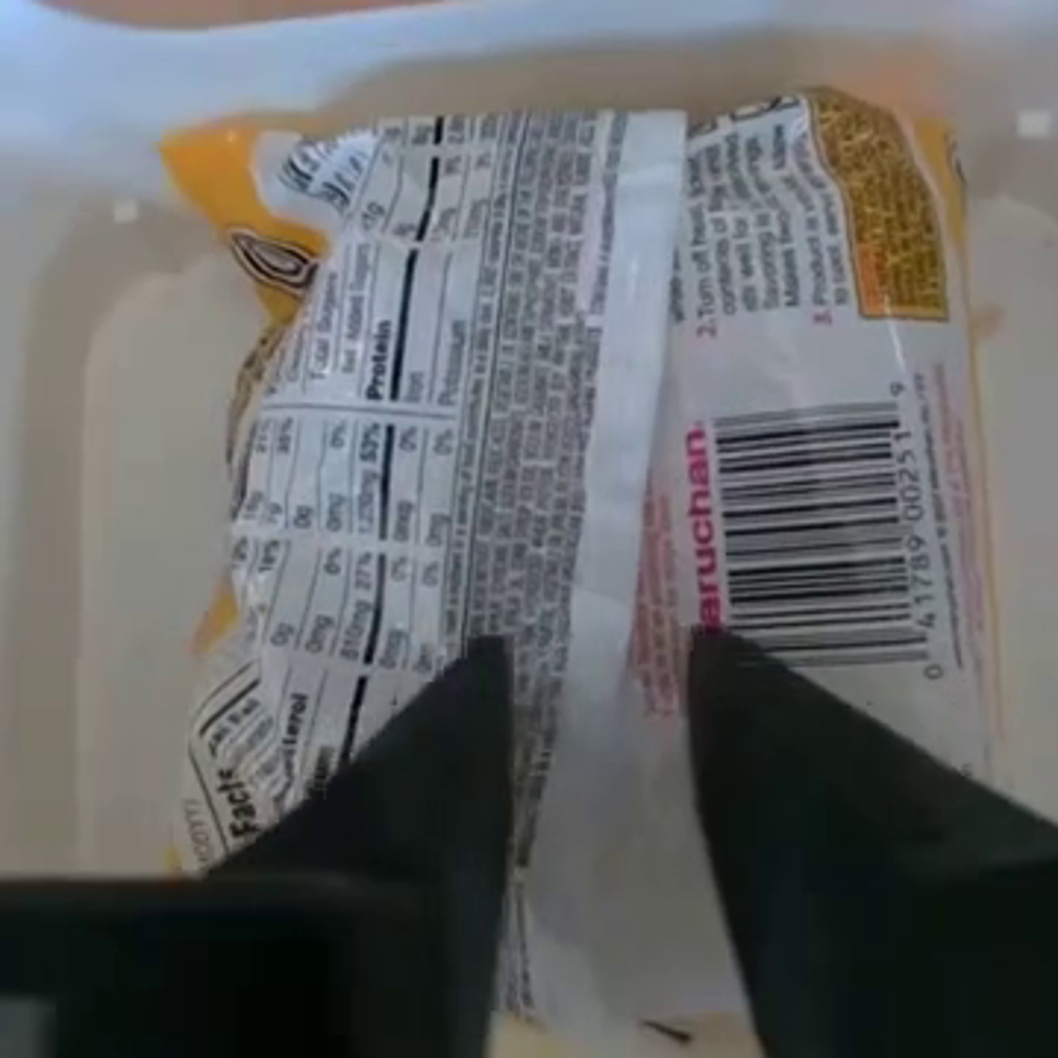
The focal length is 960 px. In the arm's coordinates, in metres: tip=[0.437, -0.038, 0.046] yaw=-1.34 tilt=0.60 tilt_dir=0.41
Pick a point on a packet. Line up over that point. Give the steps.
Packet: pixel (436, 386)
Going straight down, the gripper lands at: (581, 693)
Error right in the image ≈ -0.017 m
Error up in the image ≈ 0.037 m
Image right, in the arm's axes = (cos(yaw), sin(yaw)) = (cos(-1.34), sin(-1.34)) = (0.229, -0.973)
Image up, in the arm's axes = (-sin(yaw), cos(yaw)) = (0.973, 0.229)
Move = error right × image right + error up × image up = -0.017 × (0.229, -0.973) + 0.037 × (0.973, 0.229) = (0.032, 0.025) m
Goal = tip + move = (0.437, -0.038) + (0.032, 0.025) = (0.469, -0.013) m
Length of the move = √(0.032² + 0.025²) = 0.041 m
Lined up already (within 0.02 m)? 0.041 ≥ 0.02, so no
